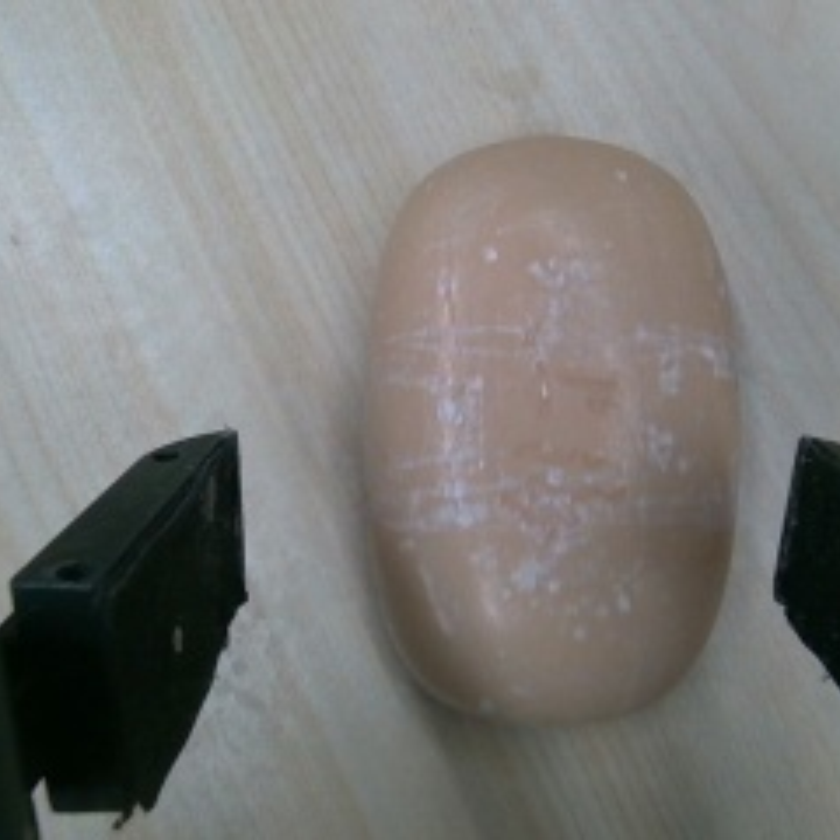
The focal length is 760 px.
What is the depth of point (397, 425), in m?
0.114
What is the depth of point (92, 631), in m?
0.063
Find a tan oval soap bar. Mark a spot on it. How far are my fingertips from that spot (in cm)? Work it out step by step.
Where the fingertips would meet: at (496, 463), depth ≈ 11.2 cm
Tan oval soap bar: at (554, 428), depth ≈ 11.1 cm
Forward = object depth − fingertip depth = 11.1 − 11.2 = -0.1 cm
Right of the fingertips ≈ 0.8 cm
Down from the fingertips ≈ -0.5 cm
Distance = √(forward² + right² + down²) = √((-0.1)² + 0.8² + (-0.5)²) = 0.9 cm
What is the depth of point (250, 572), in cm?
13.6
